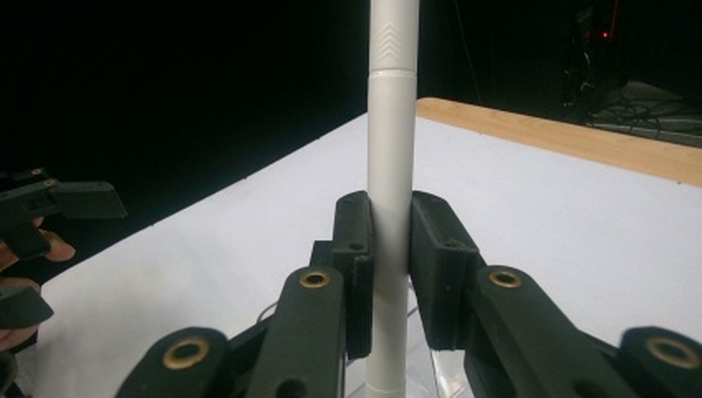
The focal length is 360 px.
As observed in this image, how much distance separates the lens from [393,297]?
0.334ft

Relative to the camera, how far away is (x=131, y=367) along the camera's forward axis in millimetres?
282

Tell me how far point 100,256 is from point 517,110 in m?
1.641

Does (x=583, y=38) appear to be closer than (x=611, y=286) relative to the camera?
No

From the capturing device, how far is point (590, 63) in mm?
1690

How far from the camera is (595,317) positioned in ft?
0.756

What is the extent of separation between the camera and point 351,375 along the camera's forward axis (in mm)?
234

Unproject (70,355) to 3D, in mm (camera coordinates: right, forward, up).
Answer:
(-240, 306, -134)

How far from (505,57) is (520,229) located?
1.446 m

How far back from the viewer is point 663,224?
0.279 m

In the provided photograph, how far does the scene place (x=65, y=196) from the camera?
0.770 ft

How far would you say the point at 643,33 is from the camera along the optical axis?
1.580m

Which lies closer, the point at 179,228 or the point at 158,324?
the point at 158,324

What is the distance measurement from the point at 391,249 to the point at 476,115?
1.652ft

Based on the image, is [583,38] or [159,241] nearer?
[159,241]

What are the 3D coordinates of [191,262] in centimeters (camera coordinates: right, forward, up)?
(-16.5, 37.2, -6.6)

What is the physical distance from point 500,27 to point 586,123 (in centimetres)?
65.4

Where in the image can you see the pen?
(389,166)
